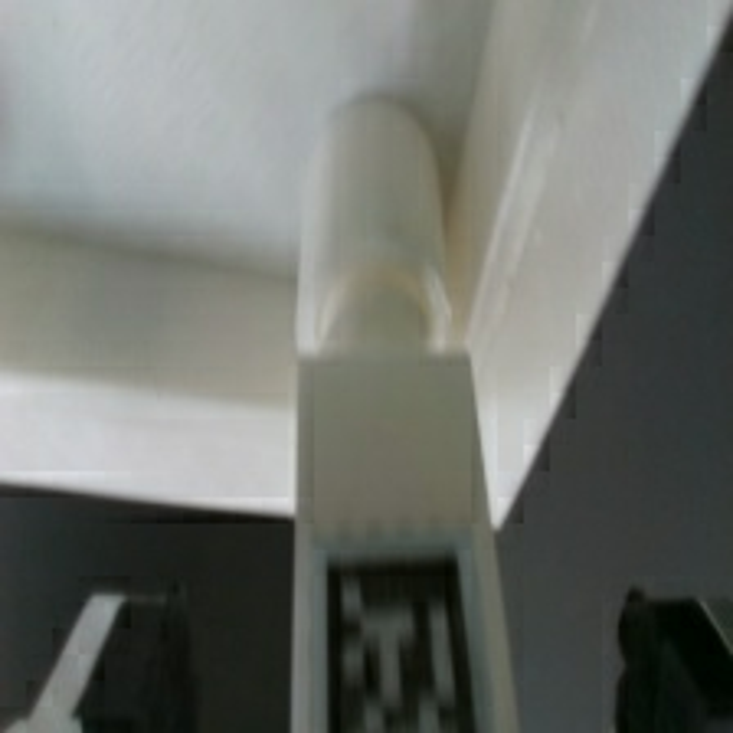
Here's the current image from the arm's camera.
Relative to the camera, the panel at 165,345 sits at a depth of 12.4 centimeters.
Of the spot at 463,76 and the spot at 204,472, the camera is farther from the spot at 204,472.
A string stretched from the panel at 165,345 to the spot at 158,404 would measure 0.8 centimeters.
